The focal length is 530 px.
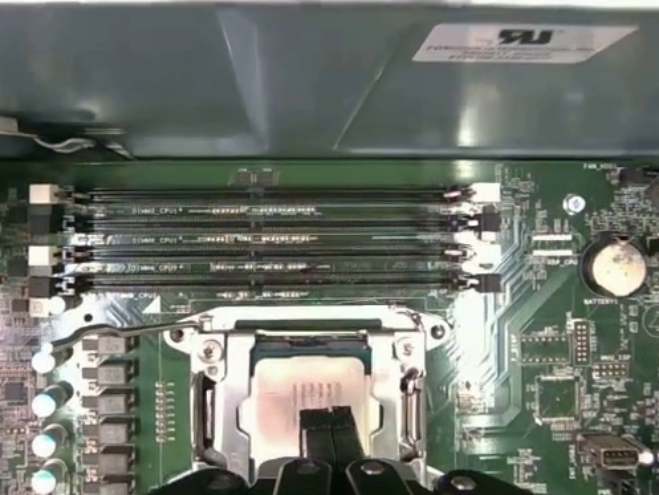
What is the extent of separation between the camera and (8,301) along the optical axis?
181mm

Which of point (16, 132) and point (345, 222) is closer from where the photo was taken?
point (16, 132)

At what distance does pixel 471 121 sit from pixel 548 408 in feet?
0.392

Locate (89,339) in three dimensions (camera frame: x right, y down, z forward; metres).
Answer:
(-0.086, 0.033, 0.184)

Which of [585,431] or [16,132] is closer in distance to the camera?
[16,132]

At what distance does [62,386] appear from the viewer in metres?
0.184

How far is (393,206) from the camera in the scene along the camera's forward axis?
19.2 cm

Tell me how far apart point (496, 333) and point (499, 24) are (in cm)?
14.3

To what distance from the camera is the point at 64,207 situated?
0.172 m

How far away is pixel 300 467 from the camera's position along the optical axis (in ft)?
0.370

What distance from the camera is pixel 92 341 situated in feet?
0.603

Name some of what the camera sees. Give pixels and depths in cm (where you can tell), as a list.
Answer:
- thin wire locking lever (134,324)
- silvery cpu cover (218,392): 18.3 cm
- coin battery (614,262): 19.7 cm

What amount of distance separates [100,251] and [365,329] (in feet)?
0.321

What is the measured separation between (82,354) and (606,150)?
0.656 feet

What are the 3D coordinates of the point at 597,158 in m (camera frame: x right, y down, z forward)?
(0.100, -0.033, 0.201)

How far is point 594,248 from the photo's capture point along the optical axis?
19.9 cm

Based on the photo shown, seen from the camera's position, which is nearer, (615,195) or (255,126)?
(255,126)

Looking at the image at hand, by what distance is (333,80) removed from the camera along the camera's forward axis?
103 millimetres
